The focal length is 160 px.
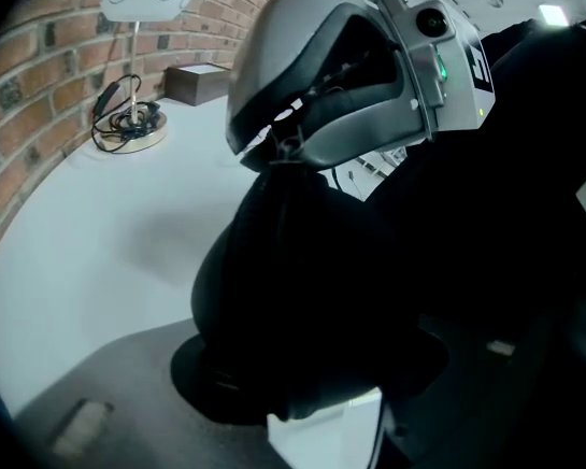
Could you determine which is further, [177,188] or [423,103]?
[177,188]

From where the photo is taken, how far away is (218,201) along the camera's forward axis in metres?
0.258

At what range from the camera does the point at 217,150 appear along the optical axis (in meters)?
0.315

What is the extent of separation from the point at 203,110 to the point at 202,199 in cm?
34.6

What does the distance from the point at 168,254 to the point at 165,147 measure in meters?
0.230

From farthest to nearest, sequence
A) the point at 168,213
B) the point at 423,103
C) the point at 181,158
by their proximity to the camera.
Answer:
1. the point at 181,158
2. the point at 168,213
3. the point at 423,103

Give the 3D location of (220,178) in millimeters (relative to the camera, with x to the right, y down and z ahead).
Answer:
(-136, -104, 284)

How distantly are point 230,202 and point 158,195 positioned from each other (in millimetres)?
118

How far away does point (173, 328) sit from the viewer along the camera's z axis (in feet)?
0.500

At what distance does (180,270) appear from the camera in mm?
187

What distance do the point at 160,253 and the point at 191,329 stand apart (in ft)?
0.338

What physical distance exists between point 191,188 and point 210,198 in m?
0.037

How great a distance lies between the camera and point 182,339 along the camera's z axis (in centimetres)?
15.1

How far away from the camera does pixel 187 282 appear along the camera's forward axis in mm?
184

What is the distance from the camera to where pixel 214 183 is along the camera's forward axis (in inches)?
10.71

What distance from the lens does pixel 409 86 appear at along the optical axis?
5.7 centimetres

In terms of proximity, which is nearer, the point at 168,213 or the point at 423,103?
the point at 423,103

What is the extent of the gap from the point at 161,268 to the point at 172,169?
18.0cm

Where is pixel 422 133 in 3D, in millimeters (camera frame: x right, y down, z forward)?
(83, -65, 75)

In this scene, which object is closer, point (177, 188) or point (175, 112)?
point (177, 188)

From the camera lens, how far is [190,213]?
0.228 m

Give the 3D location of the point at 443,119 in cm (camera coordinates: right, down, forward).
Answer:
(10.5, -8.0, 7.0)

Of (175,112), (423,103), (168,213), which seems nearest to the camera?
(423,103)
